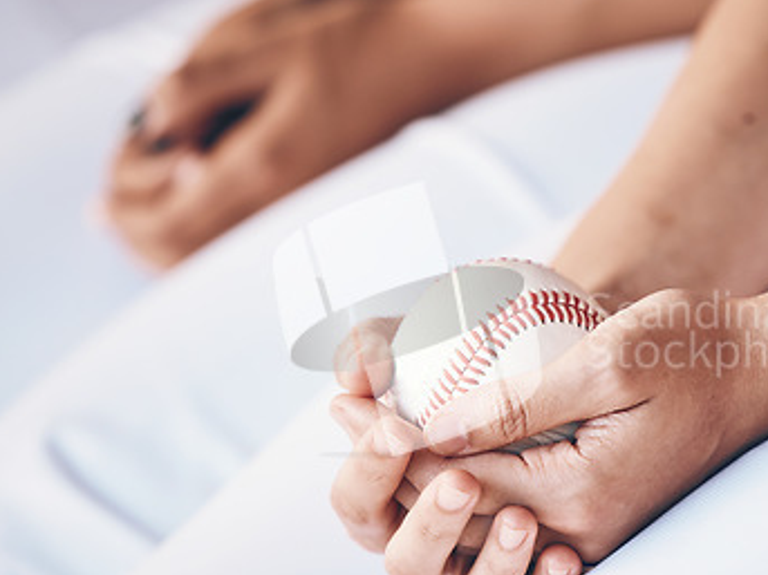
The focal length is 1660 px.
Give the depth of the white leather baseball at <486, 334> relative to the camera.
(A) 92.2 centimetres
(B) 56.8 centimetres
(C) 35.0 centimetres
B
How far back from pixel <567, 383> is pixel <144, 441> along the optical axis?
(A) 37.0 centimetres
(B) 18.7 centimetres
B
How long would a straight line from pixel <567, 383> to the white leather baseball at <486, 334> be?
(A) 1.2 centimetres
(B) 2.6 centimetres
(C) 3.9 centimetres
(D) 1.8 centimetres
C
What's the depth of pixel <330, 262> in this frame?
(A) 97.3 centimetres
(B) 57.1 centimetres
B
